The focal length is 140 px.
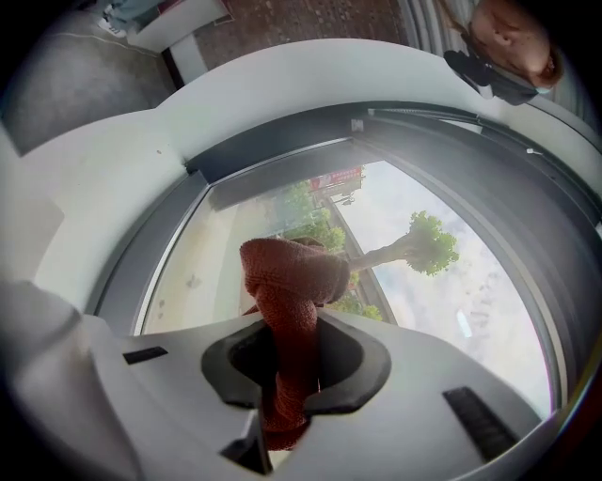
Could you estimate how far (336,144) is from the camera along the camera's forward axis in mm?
463

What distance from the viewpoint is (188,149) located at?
41.3 centimetres

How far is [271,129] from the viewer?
41.8 centimetres

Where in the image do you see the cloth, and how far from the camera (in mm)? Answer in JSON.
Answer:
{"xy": [288, 281], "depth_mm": 78}

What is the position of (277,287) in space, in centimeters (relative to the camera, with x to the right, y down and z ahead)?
(-1.2, 2.9, 7.7)

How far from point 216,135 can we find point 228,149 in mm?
73

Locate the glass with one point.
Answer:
[442,281]

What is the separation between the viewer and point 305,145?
0.461 meters

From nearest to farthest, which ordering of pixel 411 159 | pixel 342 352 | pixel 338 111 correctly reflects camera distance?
pixel 342 352, pixel 411 159, pixel 338 111

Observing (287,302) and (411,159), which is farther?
(411,159)

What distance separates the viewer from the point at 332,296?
0.084 metres

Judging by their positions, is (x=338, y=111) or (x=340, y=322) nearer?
(x=340, y=322)

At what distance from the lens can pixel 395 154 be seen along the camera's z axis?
282 millimetres

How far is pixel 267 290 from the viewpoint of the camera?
0.077 meters

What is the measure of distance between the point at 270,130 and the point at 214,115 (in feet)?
0.679

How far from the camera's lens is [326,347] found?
0.240ft

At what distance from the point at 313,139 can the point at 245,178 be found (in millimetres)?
292

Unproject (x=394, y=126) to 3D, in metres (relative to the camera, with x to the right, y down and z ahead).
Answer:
(0.234, -0.272, 0.258)

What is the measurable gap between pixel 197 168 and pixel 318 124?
473mm
